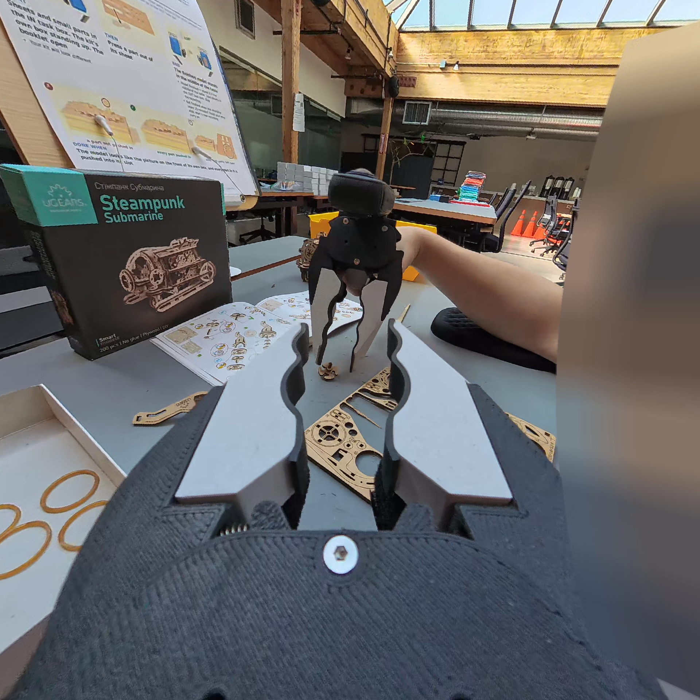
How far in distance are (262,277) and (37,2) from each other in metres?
0.39

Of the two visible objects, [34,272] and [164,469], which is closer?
[164,469]

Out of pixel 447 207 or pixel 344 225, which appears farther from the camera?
pixel 447 207

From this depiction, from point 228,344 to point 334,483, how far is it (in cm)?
21.3

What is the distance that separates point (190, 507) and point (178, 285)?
36.7 centimetres

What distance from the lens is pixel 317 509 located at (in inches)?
7.83

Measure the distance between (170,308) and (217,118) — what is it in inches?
14.02

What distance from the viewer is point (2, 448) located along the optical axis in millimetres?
208

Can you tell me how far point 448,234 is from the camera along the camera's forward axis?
6.394 ft

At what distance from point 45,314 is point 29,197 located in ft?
0.70

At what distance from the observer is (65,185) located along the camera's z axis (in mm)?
242

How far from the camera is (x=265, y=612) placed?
0.144 feet

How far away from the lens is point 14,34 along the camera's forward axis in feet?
0.94

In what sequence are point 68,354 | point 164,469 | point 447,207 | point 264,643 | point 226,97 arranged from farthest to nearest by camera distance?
point 447,207 > point 226,97 > point 68,354 > point 164,469 > point 264,643

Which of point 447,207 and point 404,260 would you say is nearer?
point 404,260

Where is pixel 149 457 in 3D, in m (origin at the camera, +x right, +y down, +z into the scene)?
(-0.049, 0.026, 0.072)

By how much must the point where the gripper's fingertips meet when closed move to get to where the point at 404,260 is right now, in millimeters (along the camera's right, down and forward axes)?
(68, -95, 208)

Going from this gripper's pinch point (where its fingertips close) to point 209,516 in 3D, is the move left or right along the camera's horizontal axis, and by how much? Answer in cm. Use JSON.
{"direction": "left", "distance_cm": 2.8}

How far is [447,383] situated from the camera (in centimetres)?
9.4

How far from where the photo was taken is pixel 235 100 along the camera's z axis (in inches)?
194.19

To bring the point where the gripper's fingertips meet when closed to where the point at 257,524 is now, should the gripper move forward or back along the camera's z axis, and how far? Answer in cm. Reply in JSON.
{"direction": "back", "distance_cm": 9.5}

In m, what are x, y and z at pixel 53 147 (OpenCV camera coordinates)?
(-0.313, -0.214, 0.310)

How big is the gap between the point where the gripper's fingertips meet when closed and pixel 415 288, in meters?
0.52

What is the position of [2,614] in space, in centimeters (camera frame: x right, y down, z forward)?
(-16.3, 12.4, 13.8)

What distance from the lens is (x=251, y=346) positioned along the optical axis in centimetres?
34.5

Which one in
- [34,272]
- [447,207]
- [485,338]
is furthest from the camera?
[447,207]

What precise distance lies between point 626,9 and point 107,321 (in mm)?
8118
